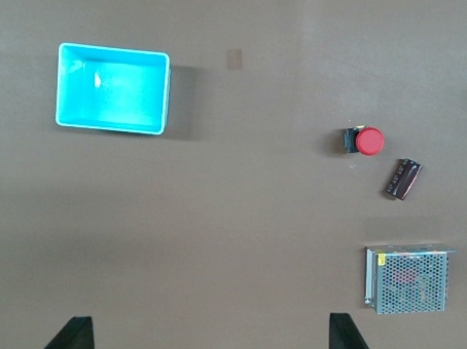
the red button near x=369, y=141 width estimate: 4.0 centimetres
